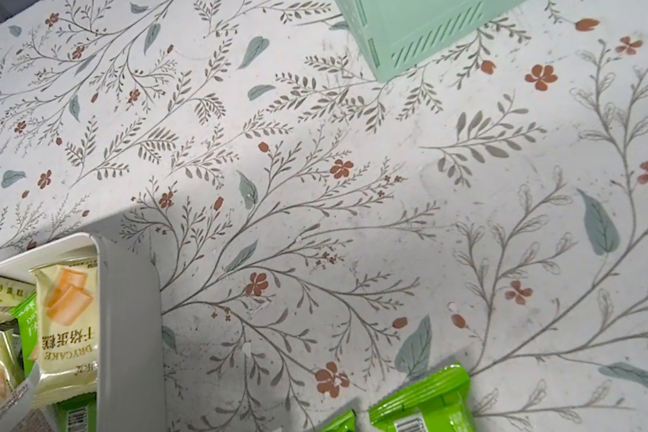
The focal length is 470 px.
Seen through the back of a slide of this image, which side holds the pale yellow packet located at (66,280), left or right? Return JSON.
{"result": "right"}
If the robot was trying to centre the pale yellow packet located at (66,280), did its aim overshoot to the right? Return JSON.
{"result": "yes"}
